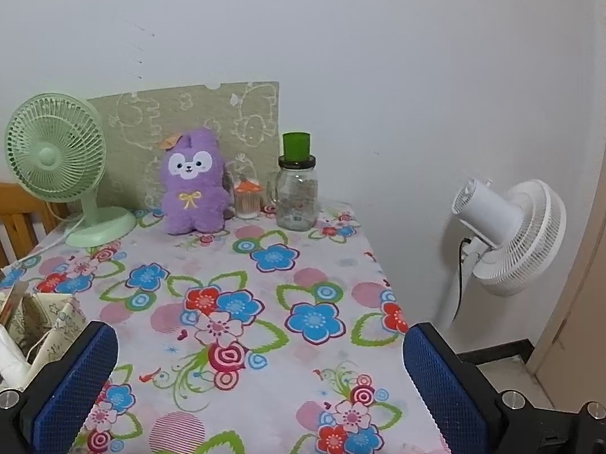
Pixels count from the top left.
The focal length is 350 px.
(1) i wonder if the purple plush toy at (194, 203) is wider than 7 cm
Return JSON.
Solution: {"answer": true}
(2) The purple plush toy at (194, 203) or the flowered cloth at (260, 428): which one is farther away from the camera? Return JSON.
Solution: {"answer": "purple plush toy"}
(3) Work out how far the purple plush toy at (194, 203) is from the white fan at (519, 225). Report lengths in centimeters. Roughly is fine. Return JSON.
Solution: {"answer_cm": 70}
